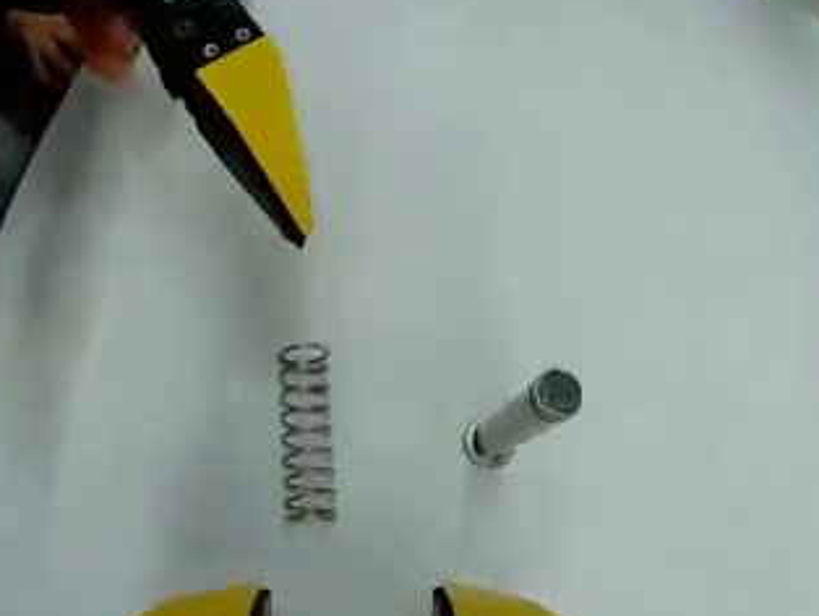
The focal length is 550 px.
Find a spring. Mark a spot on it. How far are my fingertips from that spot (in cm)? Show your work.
Where the fingertips would meet: pixel (348, 604), depth ~ 12.5 cm
Spring: pixel (306, 405), depth ~ 17.0 cm
Forward = object depth - fingertip depth = 17.0 - 12.5 = 4.5 cm
Right of the fingertips ~ -1.2 cm
Down from the fingertips ~ -4.5 cm
Distance = sqrt(forward**2 + right**2 + down**2) = sqrt(4.5**2 + (-1.2)**2 + (-4.5)**2) = 6.5 cm
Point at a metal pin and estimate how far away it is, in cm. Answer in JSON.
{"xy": [551, 400], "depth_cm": 11.0}
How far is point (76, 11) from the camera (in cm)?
14.1
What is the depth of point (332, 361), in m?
0.176
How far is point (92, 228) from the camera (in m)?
0.196
